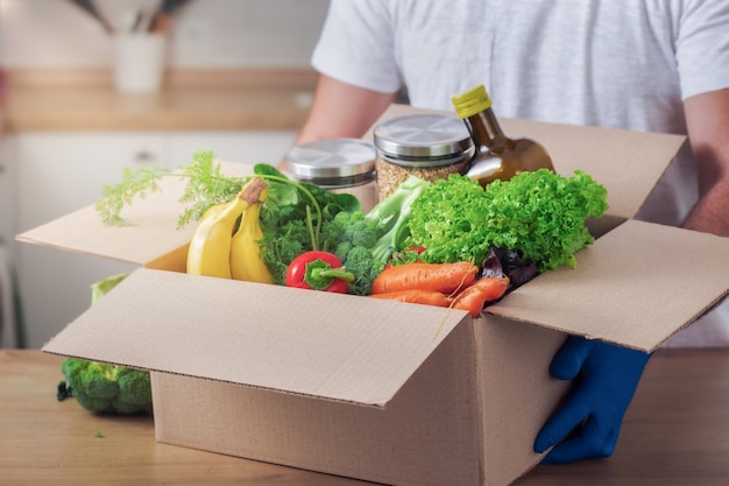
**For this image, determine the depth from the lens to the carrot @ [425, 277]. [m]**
1.716 meters from the camera.

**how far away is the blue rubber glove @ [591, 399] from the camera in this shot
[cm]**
Estimated at 179.7 centimeters.

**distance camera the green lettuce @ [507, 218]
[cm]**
173.6 centimeters.

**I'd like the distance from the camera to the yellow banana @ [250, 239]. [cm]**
Around 182.4 centimeters.

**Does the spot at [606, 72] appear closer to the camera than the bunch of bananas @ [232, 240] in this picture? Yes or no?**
no

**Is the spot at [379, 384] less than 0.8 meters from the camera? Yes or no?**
no

